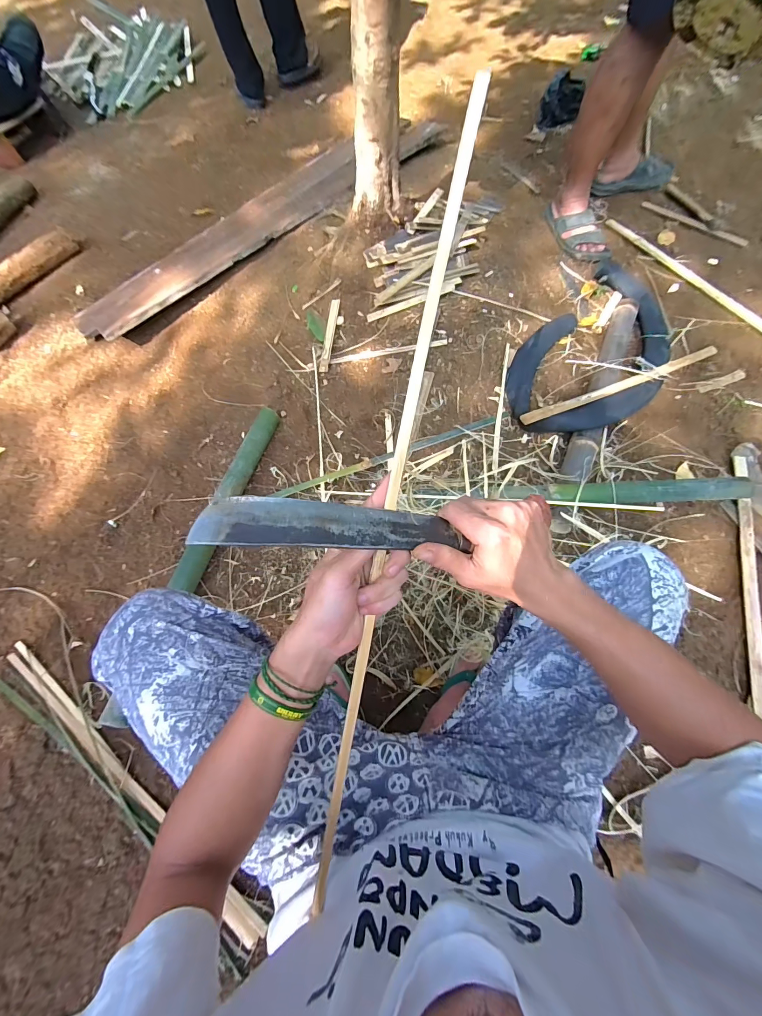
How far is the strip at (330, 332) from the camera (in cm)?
103.5
